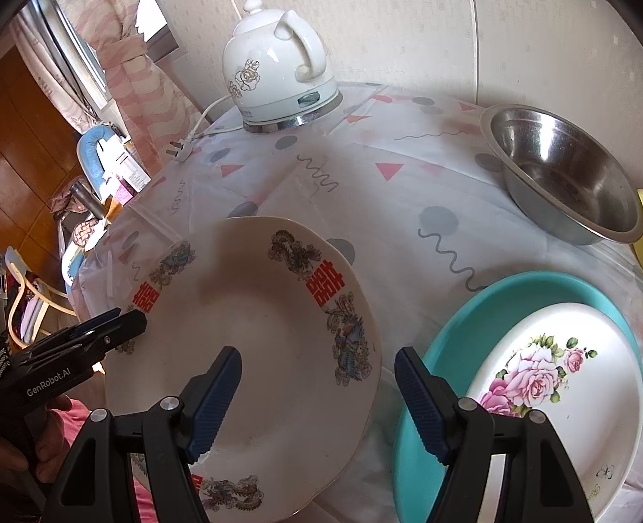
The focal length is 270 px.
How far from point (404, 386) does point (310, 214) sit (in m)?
0.160

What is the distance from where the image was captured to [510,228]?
6.58 inches

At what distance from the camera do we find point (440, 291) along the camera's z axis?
0.158 meters

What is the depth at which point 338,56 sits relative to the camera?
1.106ft

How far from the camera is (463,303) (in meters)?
0.149

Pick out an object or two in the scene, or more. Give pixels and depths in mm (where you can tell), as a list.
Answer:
- teal plate (451, 353): 128 mm
- steel bowl (568, 175)
- floral plate (556, 391)
- cream dragon-and-phoenix plate (254, 357): 157 mm

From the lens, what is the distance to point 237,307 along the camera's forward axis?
0.591 ft

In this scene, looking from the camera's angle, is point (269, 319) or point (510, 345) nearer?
point (510, 345)

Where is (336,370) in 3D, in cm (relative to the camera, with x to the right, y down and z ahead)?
(0.8, 5.3, 12.1)

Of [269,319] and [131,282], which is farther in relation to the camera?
[131,282]

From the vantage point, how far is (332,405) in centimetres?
11.2

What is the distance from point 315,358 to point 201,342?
0.296 ft

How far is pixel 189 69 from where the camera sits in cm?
49.3

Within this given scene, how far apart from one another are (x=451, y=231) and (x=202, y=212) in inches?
9.42

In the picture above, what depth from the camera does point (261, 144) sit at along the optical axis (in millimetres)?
312

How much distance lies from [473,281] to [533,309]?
0.047m

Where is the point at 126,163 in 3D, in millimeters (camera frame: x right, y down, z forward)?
(-661, -349, 682)

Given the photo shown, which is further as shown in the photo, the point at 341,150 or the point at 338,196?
the point at 341,150
